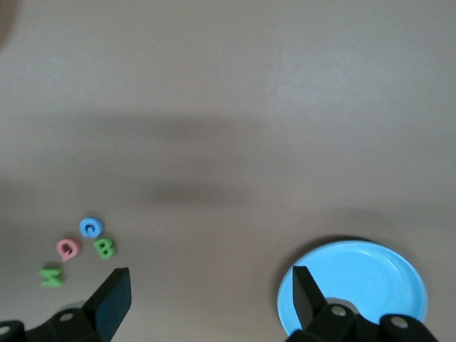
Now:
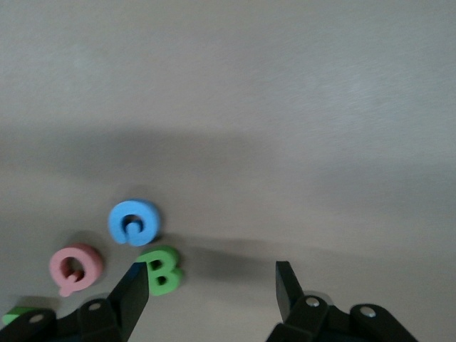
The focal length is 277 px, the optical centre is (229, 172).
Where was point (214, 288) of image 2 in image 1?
[130, 255]
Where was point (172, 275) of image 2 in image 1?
[110, 249]
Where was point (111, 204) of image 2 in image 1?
[80, 219]
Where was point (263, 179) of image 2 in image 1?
[143, 206]
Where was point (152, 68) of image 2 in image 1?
[90, 161]
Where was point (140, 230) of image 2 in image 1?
[93, 231]
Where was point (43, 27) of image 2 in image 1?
[43, 147]
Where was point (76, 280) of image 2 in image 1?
[68, 254]
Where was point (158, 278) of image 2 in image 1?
[104, 252]
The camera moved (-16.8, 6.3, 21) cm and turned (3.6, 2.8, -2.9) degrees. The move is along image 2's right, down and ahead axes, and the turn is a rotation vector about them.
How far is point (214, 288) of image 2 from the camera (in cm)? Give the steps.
Same point in image 1: (130, 255)
Lens distortion: small
With the camera's turn undone = (130, 255) rotated by (-3.6, -2.8, 2.9) degrees = (107, 270)
Shift in x = 107 - 214 = -107 px
Pixels from centre = 107 - 229 = -122 px
Depth = (focal length × move right - pixels from centre × move ahead) / shift = (277 × (-16.8) - (-122) × 21) / (-107) = (-4653.6 - (-2562)) / (-107) = -2091.6 / (-107) = 19.5 cm
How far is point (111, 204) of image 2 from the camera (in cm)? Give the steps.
Same point in image 1: (80, 219)
Lens distortion: small
With the camera's turn undone = (80, 219) rotated by (-3.6, -2.8, 2.9) degrees = (57, 230)
Shift in x = 57 - 111 = -54 px
Pixels from centre = 57 - 229 = -172 px
Depth = (focal length × move right - pixels from centre × move ahead) / shift = (277 × (-16.8) - (-172) × 21) / (-54) = (-4653.6 - (-3612)) / (-54) = -1041.6 / (-54) = 19.3 cm
